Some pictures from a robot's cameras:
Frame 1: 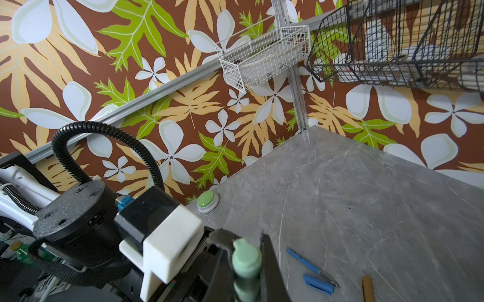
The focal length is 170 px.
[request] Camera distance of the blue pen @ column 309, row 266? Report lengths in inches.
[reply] Approximately 14.9 in.
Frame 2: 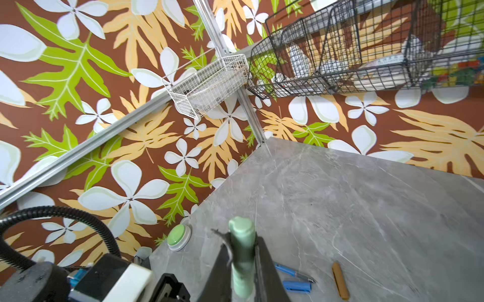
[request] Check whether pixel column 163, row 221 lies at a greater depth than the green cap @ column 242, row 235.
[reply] yes
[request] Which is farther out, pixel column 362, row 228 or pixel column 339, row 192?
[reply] The more distant is pixel column 339, row 192.
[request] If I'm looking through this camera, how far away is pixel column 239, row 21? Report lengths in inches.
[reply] Roughly 22.7 in from the viewpoint.
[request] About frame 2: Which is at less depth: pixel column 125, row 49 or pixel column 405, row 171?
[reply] Pretty sure it's pixel column 405, row 171.
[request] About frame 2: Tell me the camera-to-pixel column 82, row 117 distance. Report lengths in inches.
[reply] Estimated at 19.9 in.
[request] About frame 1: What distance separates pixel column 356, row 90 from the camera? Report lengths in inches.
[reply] I'd say 20.9 in.
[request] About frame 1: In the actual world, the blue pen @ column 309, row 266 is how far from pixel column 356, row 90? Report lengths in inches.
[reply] I get 19.3 in.
